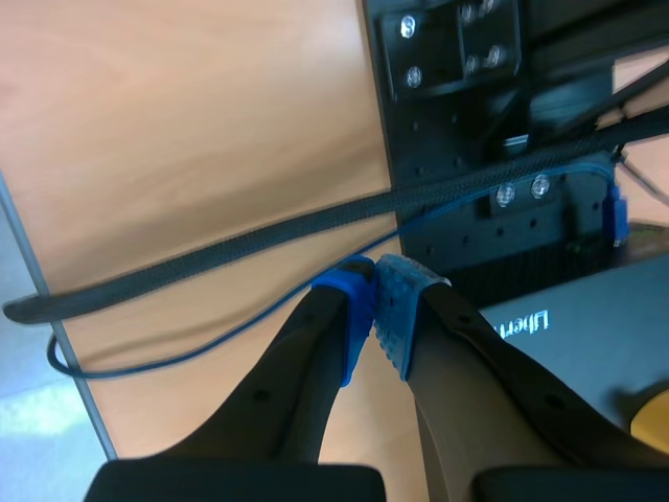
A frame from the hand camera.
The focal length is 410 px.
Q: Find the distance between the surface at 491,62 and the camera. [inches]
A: Its depth is about 9.6 inches.
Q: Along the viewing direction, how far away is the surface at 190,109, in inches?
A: That's 10.1 inches.
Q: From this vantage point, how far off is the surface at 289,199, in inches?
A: Depth: 11.2 inches.
